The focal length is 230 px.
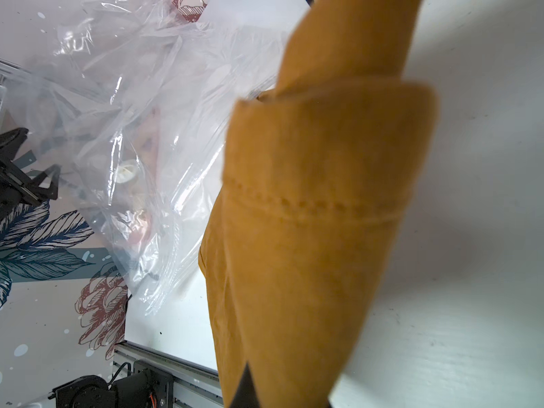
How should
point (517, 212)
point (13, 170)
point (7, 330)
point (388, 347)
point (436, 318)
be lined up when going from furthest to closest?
point (7, 330) > point (13, 170) > point (388, 347) > point (436, 318) > point (517, 212)

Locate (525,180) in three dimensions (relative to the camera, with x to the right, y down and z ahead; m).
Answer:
(0.160, -0.014, 0.141)

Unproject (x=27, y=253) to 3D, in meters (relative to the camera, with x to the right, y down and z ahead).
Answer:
(-0.656, 0.123, 0.629)

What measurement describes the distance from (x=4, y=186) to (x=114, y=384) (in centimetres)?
57.2

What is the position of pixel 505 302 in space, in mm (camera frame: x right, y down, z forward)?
(147, 58, 141)

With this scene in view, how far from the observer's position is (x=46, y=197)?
0.501m

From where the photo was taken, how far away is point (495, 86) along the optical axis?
6.12 inches

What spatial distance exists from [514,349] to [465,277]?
4.2cm

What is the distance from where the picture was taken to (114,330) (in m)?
0.716

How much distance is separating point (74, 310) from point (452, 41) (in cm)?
94.7

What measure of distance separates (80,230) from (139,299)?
0.310 metres

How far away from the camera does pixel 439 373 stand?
0.216ft

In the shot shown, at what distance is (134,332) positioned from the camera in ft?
1.987

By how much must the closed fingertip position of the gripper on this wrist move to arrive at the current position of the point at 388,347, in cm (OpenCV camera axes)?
(9.2, 5.9, 9.0)

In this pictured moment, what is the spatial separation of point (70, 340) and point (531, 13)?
999mm

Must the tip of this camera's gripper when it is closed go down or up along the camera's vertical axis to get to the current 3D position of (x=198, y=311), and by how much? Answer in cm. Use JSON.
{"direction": "down", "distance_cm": 12.1}

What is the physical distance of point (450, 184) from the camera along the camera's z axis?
0.551 ft

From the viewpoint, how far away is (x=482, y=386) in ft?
0.475

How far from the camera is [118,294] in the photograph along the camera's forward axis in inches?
29.27

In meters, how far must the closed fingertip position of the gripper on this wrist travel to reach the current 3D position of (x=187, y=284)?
0.384

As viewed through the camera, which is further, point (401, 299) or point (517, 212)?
point (401, 299)

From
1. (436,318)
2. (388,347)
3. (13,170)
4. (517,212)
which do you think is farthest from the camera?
(13,170)

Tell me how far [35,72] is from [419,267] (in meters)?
1.058

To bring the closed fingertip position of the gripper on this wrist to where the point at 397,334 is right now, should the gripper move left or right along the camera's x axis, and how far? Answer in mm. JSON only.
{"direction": "right", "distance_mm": 44}

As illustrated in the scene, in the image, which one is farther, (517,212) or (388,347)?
(388,347)

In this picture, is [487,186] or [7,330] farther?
[7,330]

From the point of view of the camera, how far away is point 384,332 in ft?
0.620
